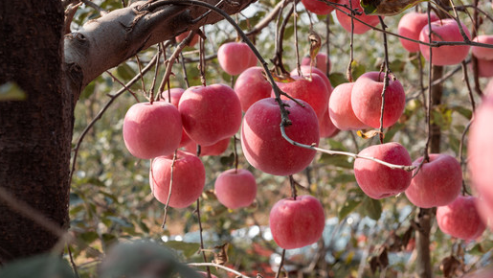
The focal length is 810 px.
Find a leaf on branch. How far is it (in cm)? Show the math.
Location: (389, 4)
Opposite edges: (362, 7), (428, 0)
Size in pixels = sqrt((428 - 362)^2 + (7 - 0)^2) = 66 px
Physical size ≈ 7.3 cm
Depth = focal length * physical size / size in pixels = 810 * 7.3 / 66 = 89.6 cm
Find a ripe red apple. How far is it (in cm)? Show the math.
Location: (272, 140)
Opposite edges: (241, 135), (318, 139)
Size in pixels = sqrt((318 - 241)^2 + (139 - 135)^2) = 77 px
Physical size ≈ 8.8 cm
Depth = focal length * physical size / size in pixels = 810 * 8.8 / 77 = 92.6 cm
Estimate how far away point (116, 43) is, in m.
0.867
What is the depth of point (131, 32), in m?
0.873
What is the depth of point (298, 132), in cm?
90.1
